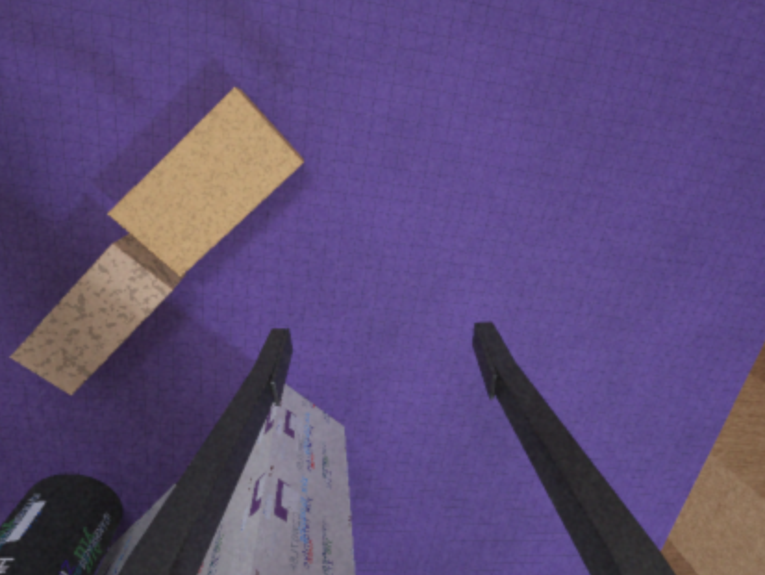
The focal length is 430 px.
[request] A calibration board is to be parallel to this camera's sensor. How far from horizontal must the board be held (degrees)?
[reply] 23
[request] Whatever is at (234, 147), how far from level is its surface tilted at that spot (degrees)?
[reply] 0
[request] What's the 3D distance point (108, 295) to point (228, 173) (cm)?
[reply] 9.0
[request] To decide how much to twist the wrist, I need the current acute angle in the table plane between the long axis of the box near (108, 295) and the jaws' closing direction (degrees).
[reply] 41
